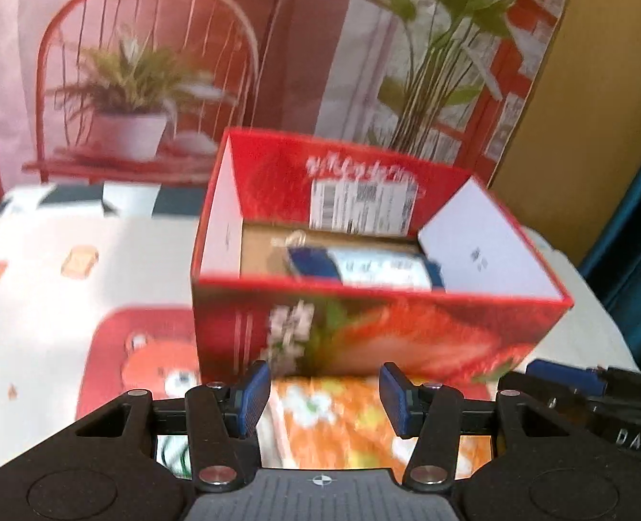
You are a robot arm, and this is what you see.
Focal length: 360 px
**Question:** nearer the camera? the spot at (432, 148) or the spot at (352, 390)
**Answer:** the spot at (352, 390)

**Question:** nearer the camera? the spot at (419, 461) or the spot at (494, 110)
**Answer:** the spot at (419, 461)

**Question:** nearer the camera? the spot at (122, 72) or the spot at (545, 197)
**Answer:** the spot at (122, 72)

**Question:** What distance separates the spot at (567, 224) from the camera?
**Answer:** roughly 65.9 cm

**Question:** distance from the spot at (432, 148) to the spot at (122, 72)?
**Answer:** roughly 57.2 cm

